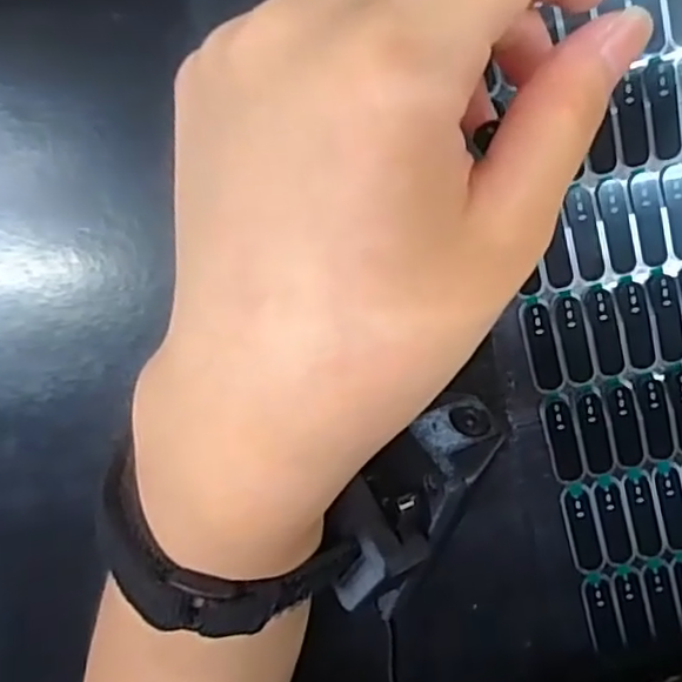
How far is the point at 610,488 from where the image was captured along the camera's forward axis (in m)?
0.30

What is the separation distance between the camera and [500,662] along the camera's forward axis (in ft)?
1.06

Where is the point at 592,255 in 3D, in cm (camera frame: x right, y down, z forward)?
(10.2, -3.4, 28.0)

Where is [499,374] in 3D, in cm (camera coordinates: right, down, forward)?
(6.7, 1.4, 29.8)

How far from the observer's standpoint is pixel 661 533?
294mm

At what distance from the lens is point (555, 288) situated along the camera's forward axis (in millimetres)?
287

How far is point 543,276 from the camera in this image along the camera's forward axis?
287 millimetres

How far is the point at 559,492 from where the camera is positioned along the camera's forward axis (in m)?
0.30

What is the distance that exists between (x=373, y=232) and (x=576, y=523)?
0.23 metres

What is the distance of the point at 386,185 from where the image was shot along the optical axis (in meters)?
0.12

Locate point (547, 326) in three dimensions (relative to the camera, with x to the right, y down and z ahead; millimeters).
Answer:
(84, -5, 285)

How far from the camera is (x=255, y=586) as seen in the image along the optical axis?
7.05 inches

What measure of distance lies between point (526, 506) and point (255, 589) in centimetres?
15.9

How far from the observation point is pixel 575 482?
29.8 centimetres
